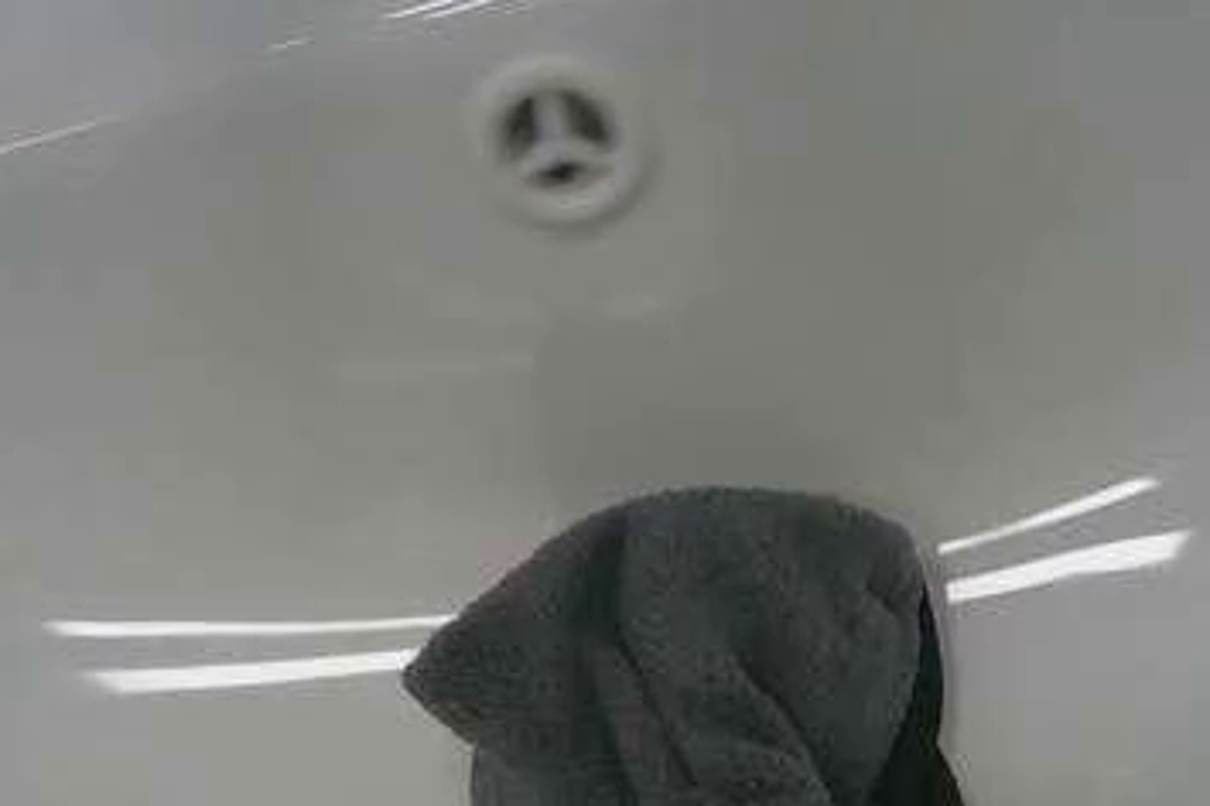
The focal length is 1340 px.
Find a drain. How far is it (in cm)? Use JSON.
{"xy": [555, 128], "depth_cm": 22.1}
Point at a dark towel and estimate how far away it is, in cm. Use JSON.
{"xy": [692, 691], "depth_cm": 20.2}
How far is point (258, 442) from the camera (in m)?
0.26
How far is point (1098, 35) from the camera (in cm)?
20.4
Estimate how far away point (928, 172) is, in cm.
21.8
